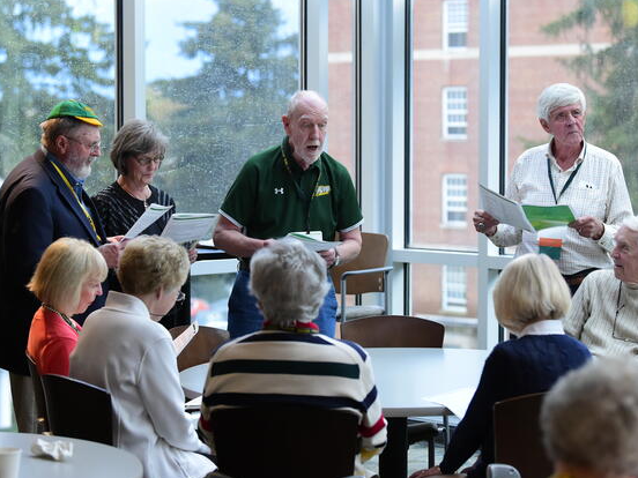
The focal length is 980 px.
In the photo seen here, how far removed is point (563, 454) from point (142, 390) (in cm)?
167

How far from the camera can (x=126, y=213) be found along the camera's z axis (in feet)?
15.2

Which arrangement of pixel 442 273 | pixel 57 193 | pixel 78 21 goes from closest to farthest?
pixel 57 193
pixel 78 21
pixel 442 273

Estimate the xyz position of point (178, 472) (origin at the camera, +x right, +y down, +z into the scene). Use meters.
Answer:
(-0.41, 0.69, 2.87)

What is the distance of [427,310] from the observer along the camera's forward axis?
7.14 meters

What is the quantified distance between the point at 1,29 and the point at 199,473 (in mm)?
3478

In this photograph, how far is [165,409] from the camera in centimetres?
282

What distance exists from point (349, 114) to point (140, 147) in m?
2.95

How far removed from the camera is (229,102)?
263 inches

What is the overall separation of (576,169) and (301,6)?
3.08m

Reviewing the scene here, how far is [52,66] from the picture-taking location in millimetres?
5683

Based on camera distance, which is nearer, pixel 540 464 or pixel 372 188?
pixel 540 464

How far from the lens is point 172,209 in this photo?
495 centimetres

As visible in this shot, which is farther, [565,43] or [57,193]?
[565,43]

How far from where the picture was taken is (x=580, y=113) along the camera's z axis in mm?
4556

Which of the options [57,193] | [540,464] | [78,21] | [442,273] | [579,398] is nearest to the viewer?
[579,398]

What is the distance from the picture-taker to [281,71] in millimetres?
6930

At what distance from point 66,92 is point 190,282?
4.38 feet

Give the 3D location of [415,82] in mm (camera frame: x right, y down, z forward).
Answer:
(704, -1143, 7158)

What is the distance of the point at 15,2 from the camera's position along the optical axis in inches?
217

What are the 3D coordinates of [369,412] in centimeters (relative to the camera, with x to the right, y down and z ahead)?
(13, 46, 257)

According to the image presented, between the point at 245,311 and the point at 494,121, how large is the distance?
306cm
